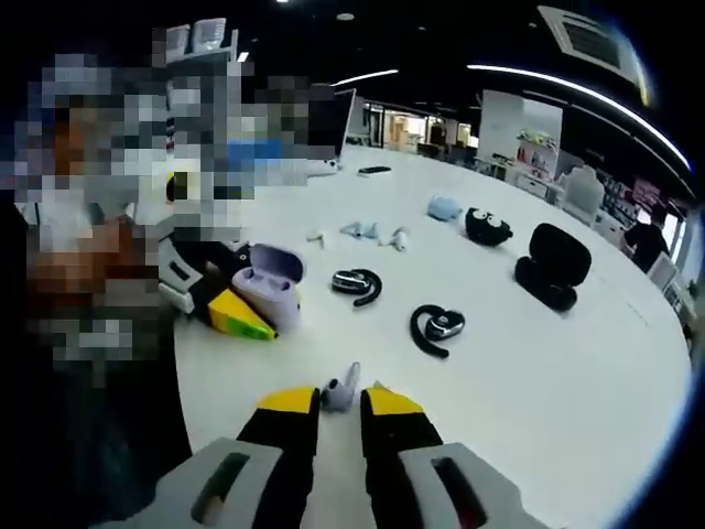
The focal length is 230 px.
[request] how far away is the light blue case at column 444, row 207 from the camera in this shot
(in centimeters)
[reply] Close to 33.1 centimeters.
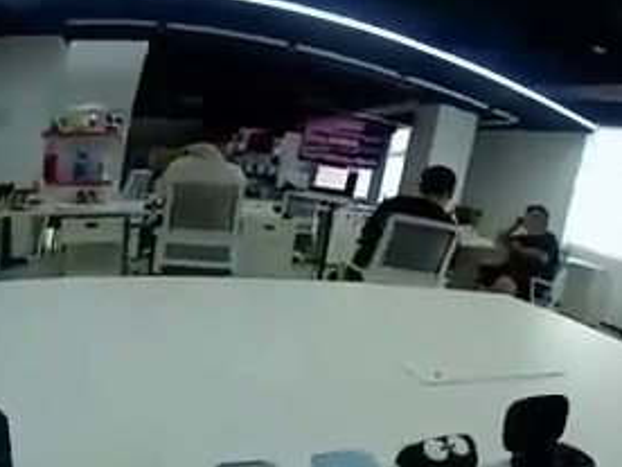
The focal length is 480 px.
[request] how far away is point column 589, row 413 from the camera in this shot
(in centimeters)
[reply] Close to 51.0 centimeters.
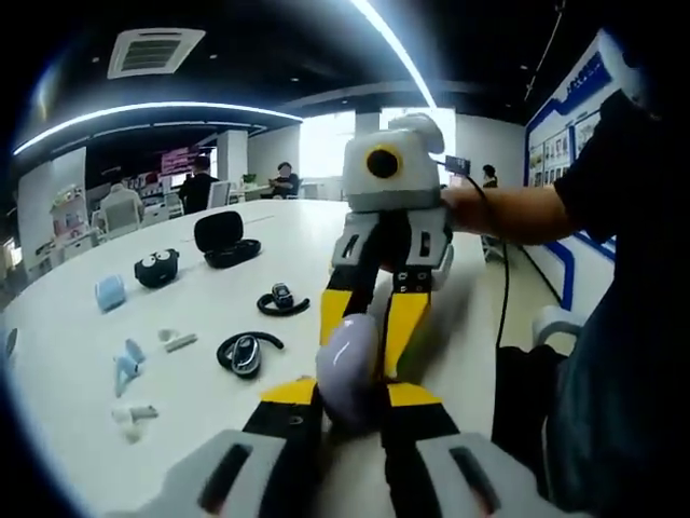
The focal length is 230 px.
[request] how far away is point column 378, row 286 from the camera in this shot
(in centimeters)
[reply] Close to 24.3 centimeters.
